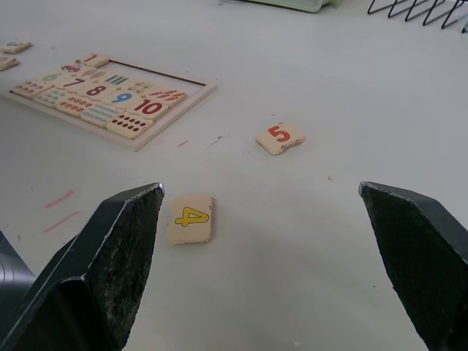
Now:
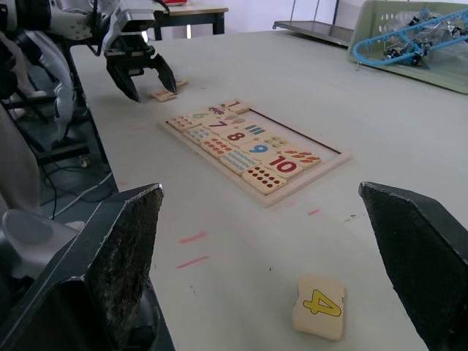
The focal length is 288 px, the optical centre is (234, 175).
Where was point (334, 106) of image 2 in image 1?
[197, 43]
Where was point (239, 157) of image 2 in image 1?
[101, 110]
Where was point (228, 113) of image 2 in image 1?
[85, 69]
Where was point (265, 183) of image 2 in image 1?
[131, 128]
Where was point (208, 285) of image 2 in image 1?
hidden
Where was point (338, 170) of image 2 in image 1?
[203, 100]
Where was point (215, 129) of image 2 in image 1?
[71, 88]
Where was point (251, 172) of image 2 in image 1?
[115, 122]
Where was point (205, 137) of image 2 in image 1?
[61, 98]
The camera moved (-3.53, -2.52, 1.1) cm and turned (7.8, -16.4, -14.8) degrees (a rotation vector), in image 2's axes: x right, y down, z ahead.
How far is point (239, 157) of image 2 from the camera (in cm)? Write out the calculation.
In image 1: (101, 110)
Lens distortion: small
Without the rotation = (101, 110) rotated by (-7.8, 16.4, 14.8) degrees = (206, 135)
Parallax in x = 206 - 239 = -33 px
Pixels from centre = 206 - 234 = -28 px
Depth = (focal length * move right - pixels from centre * move ahead) / parallax = (288 * (-3.53) - (-28) * 1.1) / (-33) = (-1016.64 - (-30.8)) / (-33) = -985.84 / (-33) = 29.9 cm
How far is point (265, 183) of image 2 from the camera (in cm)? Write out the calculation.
In image 1: (131, 128)
Lens distortion: small
Without the rotation = (131, 128) rotated by (-7.8, 16.4, 14.8) degrees = (227, 156)
Parallax in x = 227 - 265 = -38 px
Pixels from centre = 227 - 234 = -7 px
Depth = (focal length * move right - pixels from centre * move ahead) / parallax = (288 * (-3.53) - (-7) * 1.1) / (-38) = (-1016.64 - (-7.7)) / (-38) = -1008.94 / (-38) = 26.6 cm
